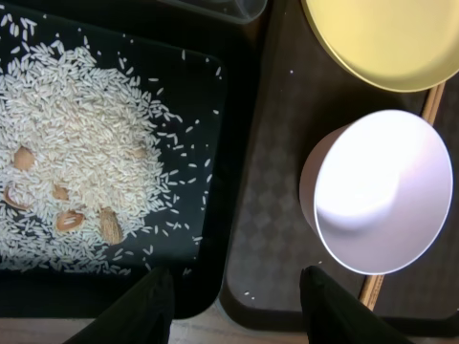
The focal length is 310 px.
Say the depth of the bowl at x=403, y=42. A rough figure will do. 26 centimeters
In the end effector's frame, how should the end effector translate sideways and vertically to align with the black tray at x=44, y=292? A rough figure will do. left: 12 centimeters, down: 8 centimeters
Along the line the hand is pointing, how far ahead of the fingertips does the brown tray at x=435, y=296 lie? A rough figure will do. 15 centimeters
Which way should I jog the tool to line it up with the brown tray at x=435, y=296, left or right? right
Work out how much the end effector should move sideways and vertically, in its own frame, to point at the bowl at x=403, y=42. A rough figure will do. right: 14 centimeters, up: 6 centimeters
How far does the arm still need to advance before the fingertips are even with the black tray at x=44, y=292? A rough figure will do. 7 centimeters
